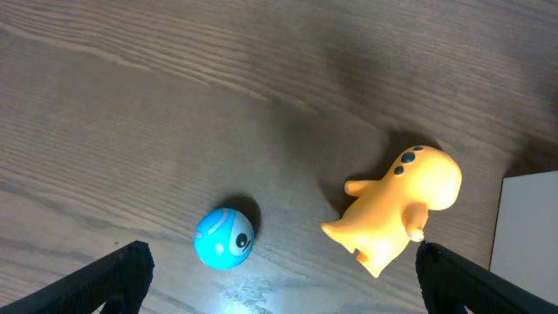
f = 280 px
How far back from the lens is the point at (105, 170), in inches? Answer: 13.3 in.
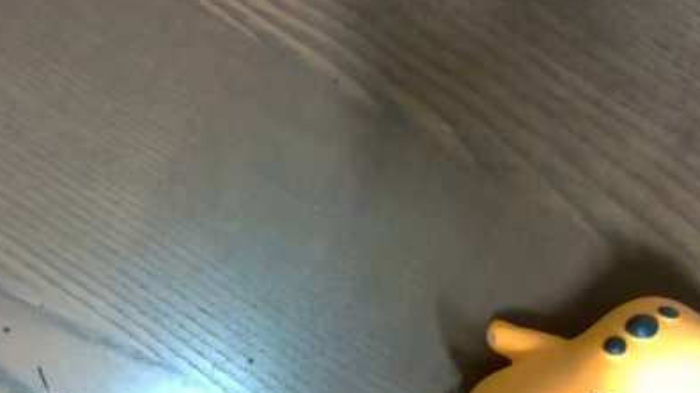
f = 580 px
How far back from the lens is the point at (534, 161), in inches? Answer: 12.8 in.
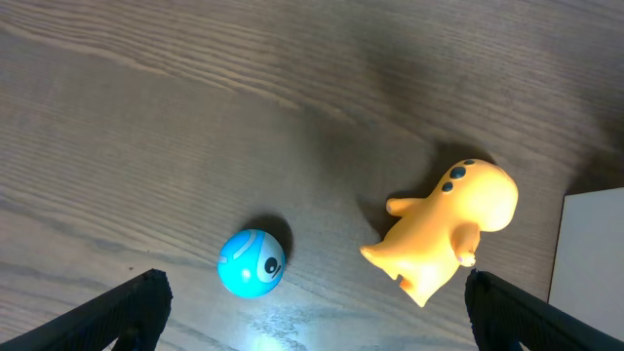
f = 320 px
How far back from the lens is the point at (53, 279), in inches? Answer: 12.7 in.
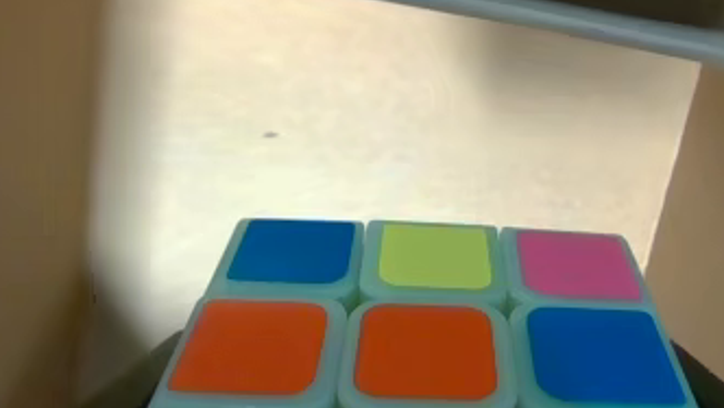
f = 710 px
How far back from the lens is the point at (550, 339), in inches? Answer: 3.1 in.
